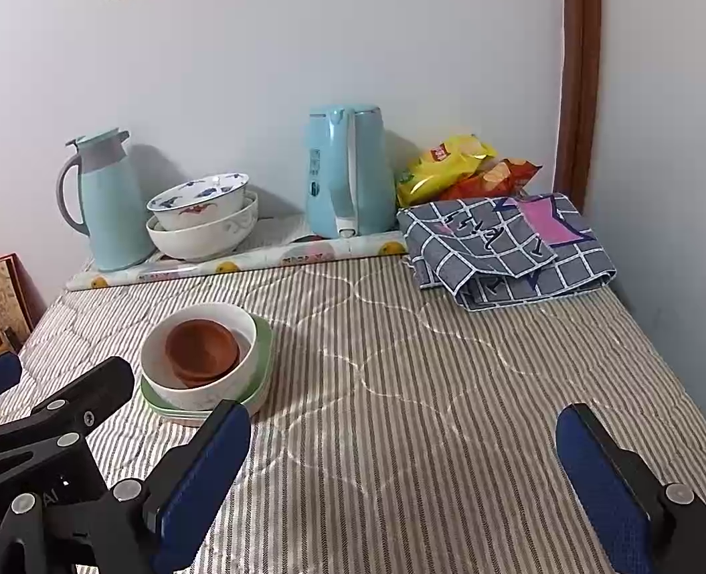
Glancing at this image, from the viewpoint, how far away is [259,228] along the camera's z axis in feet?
2.416

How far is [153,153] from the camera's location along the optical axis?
699 millimetres

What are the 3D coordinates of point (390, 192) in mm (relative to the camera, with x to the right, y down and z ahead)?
(58, -151, 645)

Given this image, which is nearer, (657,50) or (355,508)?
(355,508)

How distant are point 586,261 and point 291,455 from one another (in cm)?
43.8

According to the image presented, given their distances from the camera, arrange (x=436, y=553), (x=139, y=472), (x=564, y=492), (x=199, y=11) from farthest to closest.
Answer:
(x=199, y=11), (x=139, y=472), (x=564, y=492), (x=436, y=553)

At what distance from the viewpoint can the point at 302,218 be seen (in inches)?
29.56

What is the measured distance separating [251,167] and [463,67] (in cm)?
42.6

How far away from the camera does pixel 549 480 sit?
296 mm

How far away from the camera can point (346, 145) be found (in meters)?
0.526

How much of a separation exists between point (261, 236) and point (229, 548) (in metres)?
0.527

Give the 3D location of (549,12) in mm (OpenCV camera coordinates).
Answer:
(346, -518, 579)

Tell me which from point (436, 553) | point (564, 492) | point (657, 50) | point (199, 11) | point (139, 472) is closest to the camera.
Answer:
point (436, 553)

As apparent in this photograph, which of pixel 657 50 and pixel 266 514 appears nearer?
pixel 266 514

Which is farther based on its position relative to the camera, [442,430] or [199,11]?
[199,11]

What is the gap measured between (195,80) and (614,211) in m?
0.794

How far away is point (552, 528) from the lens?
0.848 feet

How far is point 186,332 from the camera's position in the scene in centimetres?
39.5

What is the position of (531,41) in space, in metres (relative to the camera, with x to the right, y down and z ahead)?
(0.316, -0.460, 0.615)

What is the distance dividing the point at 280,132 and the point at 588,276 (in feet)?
1.838

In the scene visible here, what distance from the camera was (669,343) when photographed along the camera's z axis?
1.649ft

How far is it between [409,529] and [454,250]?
32.5 cm

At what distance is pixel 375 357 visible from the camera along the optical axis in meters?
0.444
